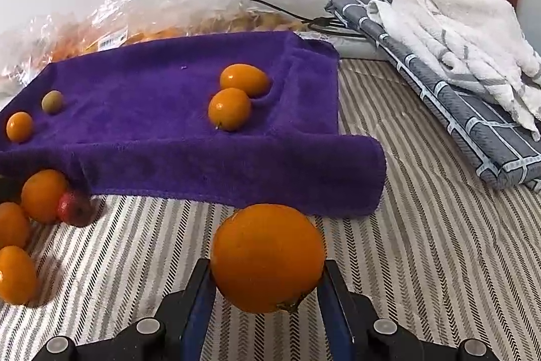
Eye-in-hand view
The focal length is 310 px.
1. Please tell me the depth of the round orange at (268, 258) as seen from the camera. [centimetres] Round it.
10 centimetres
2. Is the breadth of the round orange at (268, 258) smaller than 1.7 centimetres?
no
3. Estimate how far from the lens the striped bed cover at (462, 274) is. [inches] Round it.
5 inches
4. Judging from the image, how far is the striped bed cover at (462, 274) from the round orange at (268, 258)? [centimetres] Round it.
12 centimetres
